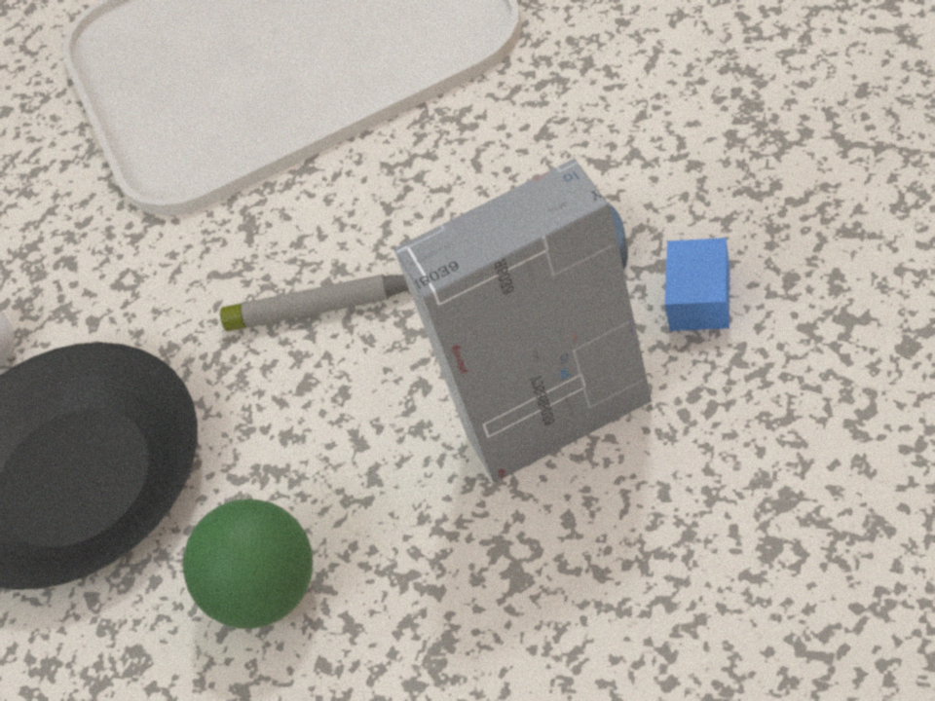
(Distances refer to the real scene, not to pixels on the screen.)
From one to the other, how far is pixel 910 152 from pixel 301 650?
0.450 m

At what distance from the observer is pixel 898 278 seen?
35.39 inches

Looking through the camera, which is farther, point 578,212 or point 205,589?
point 205,589

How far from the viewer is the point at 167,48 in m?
1.137

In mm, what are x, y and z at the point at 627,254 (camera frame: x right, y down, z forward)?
(93, -56, 946)

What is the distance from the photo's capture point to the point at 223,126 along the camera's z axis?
3.541 feet

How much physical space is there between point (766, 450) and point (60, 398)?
1.356 ft

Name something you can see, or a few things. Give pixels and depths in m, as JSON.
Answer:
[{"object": "plate", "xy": [88, 459], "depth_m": 0.940}, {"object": "marker", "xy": [311, 301], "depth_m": 0.961}]

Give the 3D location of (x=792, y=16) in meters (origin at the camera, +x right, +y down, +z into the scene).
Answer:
(0.206, -0.212, 1.033)

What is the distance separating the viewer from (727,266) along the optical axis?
0.906 meters

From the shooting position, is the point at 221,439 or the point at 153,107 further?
the point at 153,107

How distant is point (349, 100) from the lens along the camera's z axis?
106.8 centimetres

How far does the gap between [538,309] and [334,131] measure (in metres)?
0.308

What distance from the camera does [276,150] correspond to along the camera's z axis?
3.463 feet

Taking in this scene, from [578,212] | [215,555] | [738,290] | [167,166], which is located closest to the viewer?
[578,212]

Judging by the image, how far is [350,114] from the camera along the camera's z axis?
1061 mm

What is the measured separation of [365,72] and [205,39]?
5.16 inches

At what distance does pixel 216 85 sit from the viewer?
110.4 centimetres
